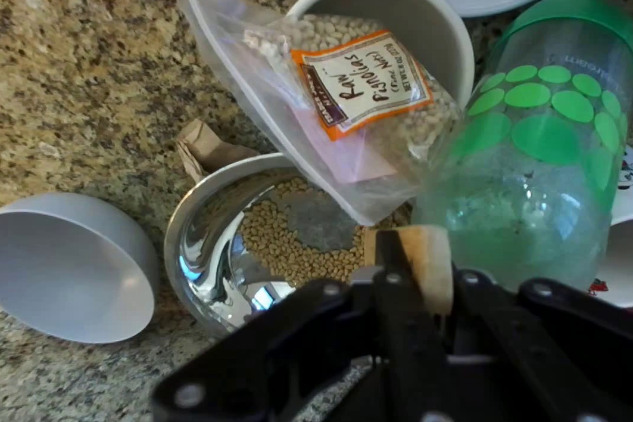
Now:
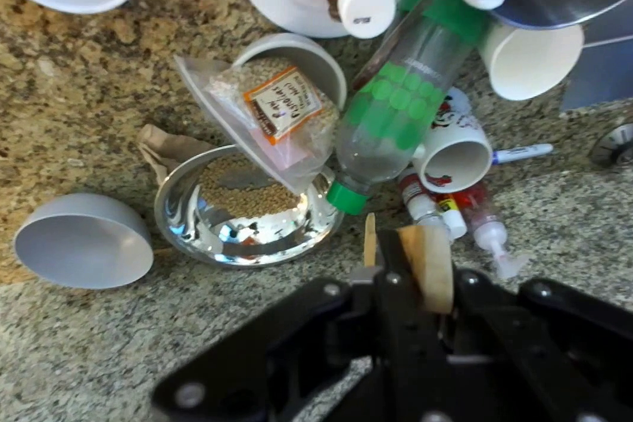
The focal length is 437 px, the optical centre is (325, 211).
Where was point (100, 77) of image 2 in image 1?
[100, 24]
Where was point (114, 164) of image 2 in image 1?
[99, 163]
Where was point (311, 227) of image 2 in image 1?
hidden
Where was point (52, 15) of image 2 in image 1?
out of view
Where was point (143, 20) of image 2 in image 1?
out of view
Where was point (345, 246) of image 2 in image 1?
hidden
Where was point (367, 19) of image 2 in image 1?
out of view
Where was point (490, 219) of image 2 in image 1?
out of view
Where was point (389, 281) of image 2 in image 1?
on the gripper
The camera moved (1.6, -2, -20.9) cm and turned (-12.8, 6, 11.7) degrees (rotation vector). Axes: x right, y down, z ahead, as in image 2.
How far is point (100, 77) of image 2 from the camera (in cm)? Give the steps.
Match in image 1: (100, 24)
Lens distortion: small
With the camera's turn undone = (100, 24) rotated by (12.8, -6, -11.7) degrees = (-48, -57)
Parallax in x = -48 - 100 = -148 px
Pixels from centre = -48 - 325 = -373 px
Depth = (focal length * move right - pixels from centre * move ahead) / parallax = (437 * 1.6 - (-373) * (-20.9)) / (-148) = (699.2 - 7795.7) / (-148) = -7096.5 / (-148) = 47.9 cm
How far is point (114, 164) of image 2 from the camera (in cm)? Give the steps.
Match in image 1: (99, 163)
Lens distortion: small
With the camera's turn undone = (99, 163) rotated by (12.8, -6, -11.7) degrees = (10, 112)
Parallax in x = 10 - 114 = -104 px
Pixels from centre = 10 - 325 = -315 px
Depth = (focal length * move right - pixels from centre * move ahead) / parallax = (437 * 1.6 - (-315) * (-20.9)) / (-104) = (699.2 - 6583.5) / (-104) = -5884.3 / (-104) = 56.6 cm
